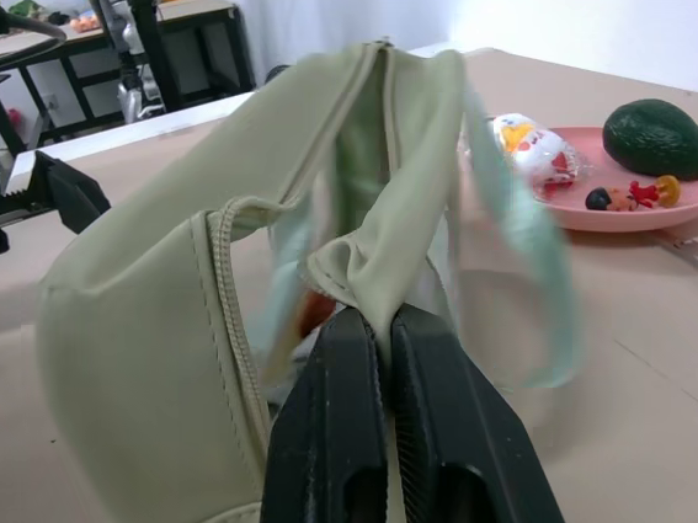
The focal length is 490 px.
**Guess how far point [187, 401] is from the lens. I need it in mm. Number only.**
102

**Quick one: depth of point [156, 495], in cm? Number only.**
10.4

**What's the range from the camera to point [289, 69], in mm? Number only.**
150

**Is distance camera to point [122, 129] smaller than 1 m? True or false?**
True.

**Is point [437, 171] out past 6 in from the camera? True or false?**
False.

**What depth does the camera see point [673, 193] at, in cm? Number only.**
36.5

